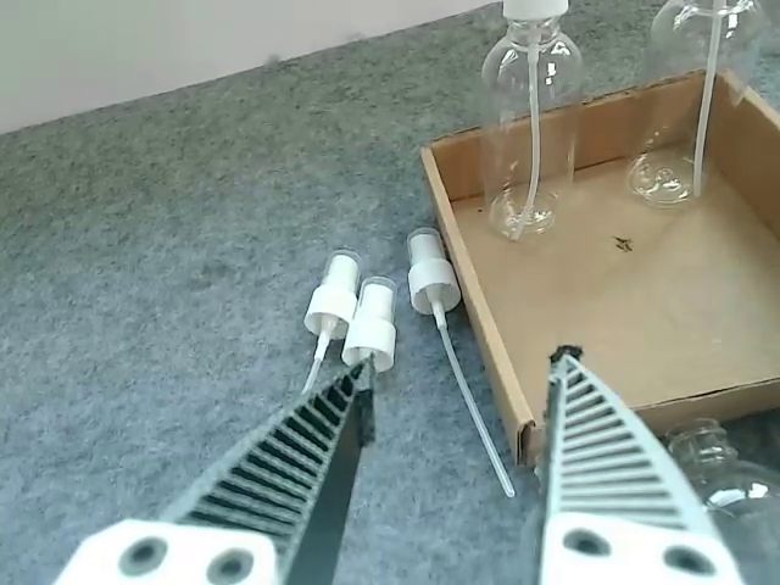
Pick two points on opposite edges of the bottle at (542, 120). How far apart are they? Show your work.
Real size ≈ 4.0 cm
Opposite edges: (484, 120), (577, 120)
Apparent size = 577 - 484 = 93 px
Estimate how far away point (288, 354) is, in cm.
26.4
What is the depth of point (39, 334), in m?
0.301
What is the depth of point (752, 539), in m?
0.186
